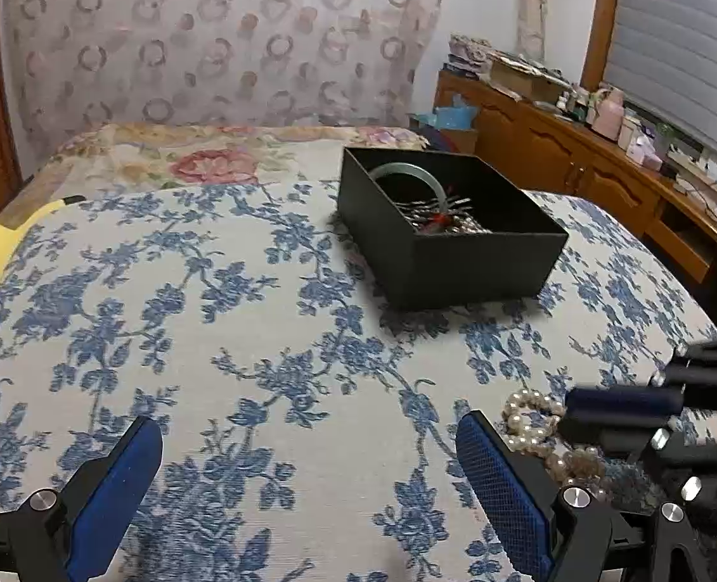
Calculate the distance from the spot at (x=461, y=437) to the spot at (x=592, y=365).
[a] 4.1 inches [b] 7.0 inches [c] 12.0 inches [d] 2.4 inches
b
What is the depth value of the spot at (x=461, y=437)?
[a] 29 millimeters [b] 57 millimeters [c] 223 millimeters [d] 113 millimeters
d
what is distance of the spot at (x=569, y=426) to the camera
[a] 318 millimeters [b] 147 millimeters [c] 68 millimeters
b
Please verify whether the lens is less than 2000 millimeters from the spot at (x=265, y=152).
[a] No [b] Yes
b
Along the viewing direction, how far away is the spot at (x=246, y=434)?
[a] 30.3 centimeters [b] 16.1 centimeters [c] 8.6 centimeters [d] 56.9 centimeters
b
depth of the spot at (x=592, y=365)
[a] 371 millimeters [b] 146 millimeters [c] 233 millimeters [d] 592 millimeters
c
